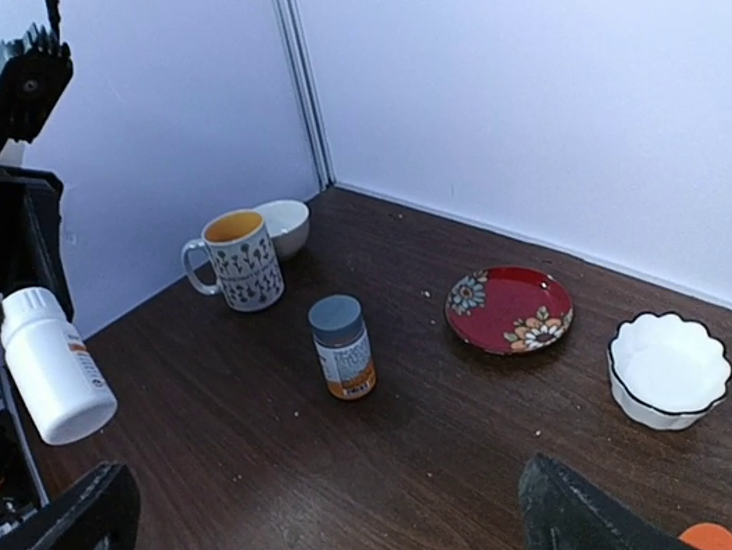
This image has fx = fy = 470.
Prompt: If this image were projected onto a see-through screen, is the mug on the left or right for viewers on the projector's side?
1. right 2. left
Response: 2

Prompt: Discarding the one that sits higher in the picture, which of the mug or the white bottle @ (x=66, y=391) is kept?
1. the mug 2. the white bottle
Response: 2

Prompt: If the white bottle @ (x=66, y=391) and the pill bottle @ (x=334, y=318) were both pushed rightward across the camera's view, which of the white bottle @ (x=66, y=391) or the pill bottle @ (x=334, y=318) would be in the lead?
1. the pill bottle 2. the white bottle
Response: 1

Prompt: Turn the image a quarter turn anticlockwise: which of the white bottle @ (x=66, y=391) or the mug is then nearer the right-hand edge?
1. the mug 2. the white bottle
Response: 2

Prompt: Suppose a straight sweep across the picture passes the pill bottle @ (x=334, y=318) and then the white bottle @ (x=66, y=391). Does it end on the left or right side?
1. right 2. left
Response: 2

